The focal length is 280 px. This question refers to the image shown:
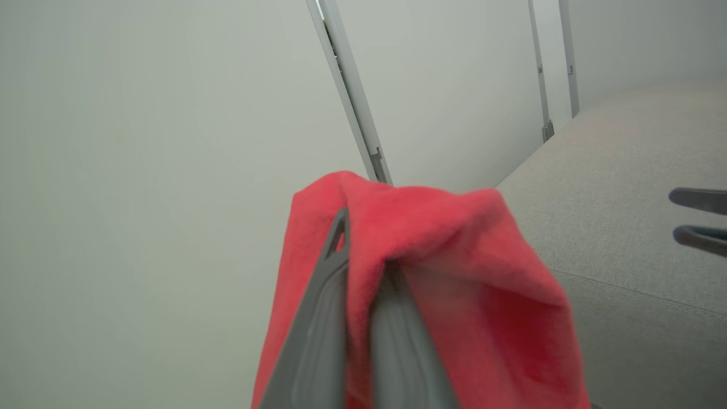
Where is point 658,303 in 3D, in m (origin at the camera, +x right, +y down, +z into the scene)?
(0.336, 0.125, 0.299)

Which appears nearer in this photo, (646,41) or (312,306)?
(312,306)

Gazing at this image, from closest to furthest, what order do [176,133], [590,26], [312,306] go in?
[312,306] → [176,133] → [590,26]

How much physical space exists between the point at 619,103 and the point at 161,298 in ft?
4.159

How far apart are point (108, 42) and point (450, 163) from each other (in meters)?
0.910

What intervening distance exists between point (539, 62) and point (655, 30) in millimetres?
434

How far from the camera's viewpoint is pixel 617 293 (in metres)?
0.330

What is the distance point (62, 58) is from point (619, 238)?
85.2cm

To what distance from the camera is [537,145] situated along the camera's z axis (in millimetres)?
1382

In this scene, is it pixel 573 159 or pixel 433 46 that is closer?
pixel 573 159

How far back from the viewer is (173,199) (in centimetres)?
49.1

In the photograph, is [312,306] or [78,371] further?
[78,371]

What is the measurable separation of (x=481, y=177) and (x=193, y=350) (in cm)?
105.5

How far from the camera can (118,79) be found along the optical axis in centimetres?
43.3

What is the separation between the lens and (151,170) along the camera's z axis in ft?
1.539

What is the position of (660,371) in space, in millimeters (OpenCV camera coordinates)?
(346, 207, 299)

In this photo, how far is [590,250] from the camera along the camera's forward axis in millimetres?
378

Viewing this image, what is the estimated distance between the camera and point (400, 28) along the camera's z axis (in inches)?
30.67

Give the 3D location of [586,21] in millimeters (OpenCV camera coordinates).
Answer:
(931, -732, 1121)

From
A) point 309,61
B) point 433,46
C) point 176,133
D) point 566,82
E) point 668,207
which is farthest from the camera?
point 566,82

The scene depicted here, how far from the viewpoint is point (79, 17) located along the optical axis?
39.5cm

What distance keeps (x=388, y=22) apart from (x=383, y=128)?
290 millimetres

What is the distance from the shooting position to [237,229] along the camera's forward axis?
1.844ft
